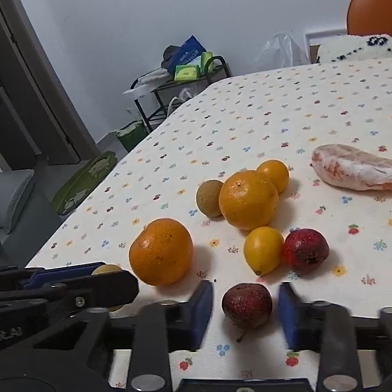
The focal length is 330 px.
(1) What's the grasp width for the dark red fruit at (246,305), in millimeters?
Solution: 25 millimeters.
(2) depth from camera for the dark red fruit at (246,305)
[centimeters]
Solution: 16 centimeters.
